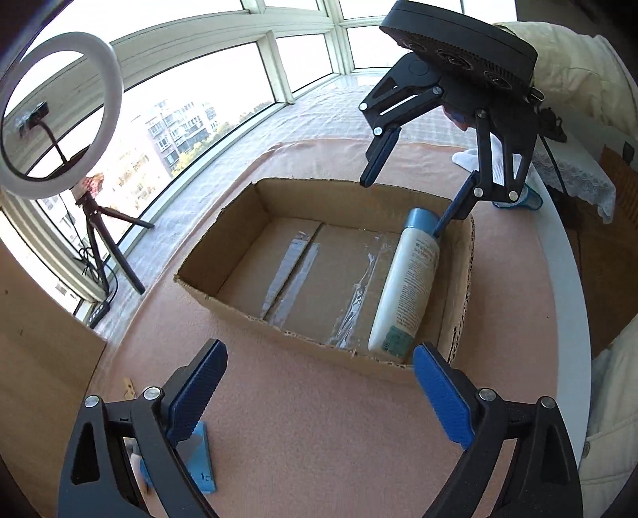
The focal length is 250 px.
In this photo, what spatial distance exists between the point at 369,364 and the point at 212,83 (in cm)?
80.3

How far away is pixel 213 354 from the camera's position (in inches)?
3.71

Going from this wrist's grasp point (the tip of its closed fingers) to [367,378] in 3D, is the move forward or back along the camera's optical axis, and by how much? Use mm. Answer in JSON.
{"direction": "forward", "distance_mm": 65}

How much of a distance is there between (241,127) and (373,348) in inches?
30.78

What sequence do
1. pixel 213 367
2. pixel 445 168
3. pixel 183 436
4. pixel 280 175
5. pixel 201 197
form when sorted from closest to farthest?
pixel 183 436
pixel 213 367
pixel 445 168
pixel 280 175
pixel 201 197

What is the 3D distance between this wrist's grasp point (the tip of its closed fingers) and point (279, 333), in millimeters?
56

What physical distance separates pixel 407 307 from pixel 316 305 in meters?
0.096

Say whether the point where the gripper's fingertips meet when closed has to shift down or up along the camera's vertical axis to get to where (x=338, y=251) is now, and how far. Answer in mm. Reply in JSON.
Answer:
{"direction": "up", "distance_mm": 58}

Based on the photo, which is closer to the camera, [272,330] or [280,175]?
[272,330]

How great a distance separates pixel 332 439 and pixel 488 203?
1.155 feet

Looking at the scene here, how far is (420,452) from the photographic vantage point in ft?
0.477

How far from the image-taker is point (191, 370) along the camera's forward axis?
78 millimetres

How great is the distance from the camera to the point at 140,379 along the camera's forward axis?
23.3cm

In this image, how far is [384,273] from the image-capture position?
251mm

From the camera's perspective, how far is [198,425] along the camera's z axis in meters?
0.189

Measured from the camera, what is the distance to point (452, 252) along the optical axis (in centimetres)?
23.0

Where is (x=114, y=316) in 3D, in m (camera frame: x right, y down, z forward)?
(-0.366, 0.080, 0.317)

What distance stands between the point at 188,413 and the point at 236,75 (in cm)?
89.2

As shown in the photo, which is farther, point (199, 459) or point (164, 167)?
point (164, 167)

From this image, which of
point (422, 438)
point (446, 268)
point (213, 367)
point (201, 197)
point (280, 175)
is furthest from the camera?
point (201, 197)

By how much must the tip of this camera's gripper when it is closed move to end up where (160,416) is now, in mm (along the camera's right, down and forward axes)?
(-51, 11, -75)

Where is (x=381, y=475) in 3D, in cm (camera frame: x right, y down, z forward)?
(4.9, 16.3, 14.1)

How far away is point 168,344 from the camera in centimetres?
25.8

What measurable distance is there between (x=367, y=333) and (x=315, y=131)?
0.520 meters

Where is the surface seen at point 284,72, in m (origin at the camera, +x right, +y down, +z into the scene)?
(-0.137, -0.747, 0.694)

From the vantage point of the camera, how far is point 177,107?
0.457 meters

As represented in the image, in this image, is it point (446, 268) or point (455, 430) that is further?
point (446, 268)
